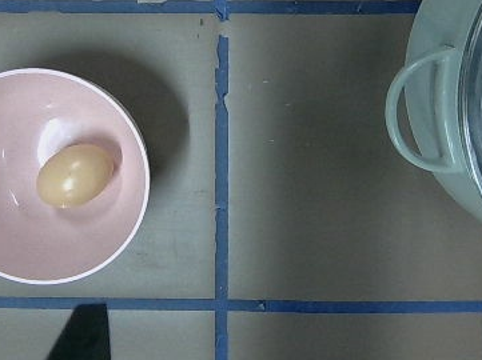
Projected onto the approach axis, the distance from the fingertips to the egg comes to 283 mm.
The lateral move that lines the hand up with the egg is 138 mm left.
